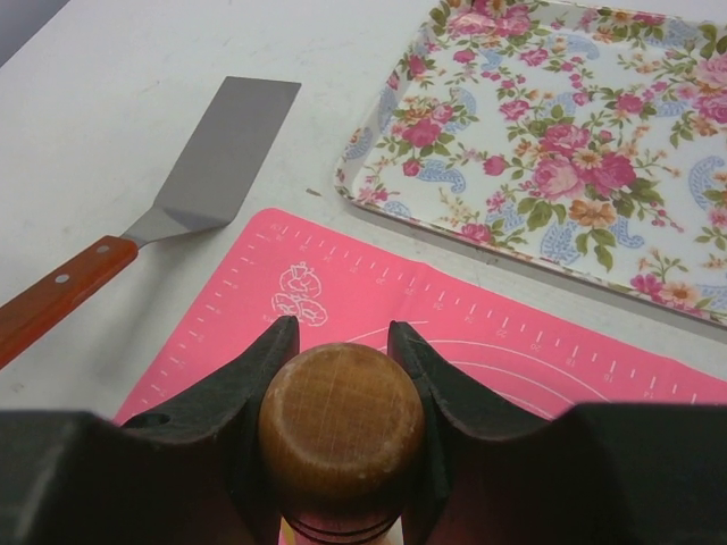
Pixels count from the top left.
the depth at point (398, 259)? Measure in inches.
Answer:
12.0
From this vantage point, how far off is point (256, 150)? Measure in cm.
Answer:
36.9
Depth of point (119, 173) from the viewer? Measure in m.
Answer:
0.384
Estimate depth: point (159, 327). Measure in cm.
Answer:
31.4
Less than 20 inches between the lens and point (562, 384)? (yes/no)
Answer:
Yes.
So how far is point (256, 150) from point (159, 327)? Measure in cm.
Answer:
14.7
